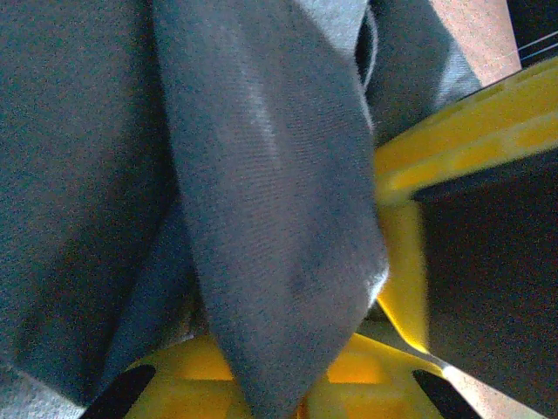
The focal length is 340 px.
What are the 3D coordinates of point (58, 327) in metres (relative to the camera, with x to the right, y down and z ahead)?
(-0.050, 0.027, 0.076)

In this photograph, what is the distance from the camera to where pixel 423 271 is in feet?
0.20

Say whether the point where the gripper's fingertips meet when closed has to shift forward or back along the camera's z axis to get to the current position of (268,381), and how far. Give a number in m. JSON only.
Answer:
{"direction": "back", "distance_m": 0.038}

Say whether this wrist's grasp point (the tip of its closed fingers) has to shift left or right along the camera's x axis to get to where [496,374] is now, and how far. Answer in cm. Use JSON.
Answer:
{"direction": "right", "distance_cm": 3.8}

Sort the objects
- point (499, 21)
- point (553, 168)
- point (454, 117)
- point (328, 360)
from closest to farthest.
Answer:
point (553, 168), point (328, 360), point (454, 117), point (499, 21)

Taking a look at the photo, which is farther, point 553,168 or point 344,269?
point 344,269

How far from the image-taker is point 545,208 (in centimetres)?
4.5

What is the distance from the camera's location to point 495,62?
1.452ft

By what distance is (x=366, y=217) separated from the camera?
7.0 centimetres

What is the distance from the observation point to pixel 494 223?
49 mm

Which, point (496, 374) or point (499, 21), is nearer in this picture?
point (496, 374)

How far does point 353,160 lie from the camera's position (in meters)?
0.08

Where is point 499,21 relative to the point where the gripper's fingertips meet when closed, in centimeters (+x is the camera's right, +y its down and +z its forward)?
(32.2, -30.9, 39.9)

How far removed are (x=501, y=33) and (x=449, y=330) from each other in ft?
1.92

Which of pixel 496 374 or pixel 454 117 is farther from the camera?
pixel 454 117

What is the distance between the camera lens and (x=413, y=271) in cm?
6.2

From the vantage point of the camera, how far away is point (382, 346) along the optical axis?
2.82 inches

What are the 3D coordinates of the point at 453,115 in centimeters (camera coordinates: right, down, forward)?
(4.9, -2.6, 9.5)

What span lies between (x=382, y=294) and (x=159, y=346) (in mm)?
54

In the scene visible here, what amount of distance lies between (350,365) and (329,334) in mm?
11

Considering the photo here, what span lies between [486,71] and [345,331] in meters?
0.46

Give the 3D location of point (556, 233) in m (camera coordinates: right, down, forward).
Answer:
(0.038, 0.003, 0.045)

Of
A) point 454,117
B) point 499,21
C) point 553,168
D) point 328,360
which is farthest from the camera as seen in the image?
point 499,21

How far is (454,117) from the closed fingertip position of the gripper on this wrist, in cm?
7.7

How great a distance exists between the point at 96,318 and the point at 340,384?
5.9 cm

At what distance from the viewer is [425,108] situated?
0.11 m
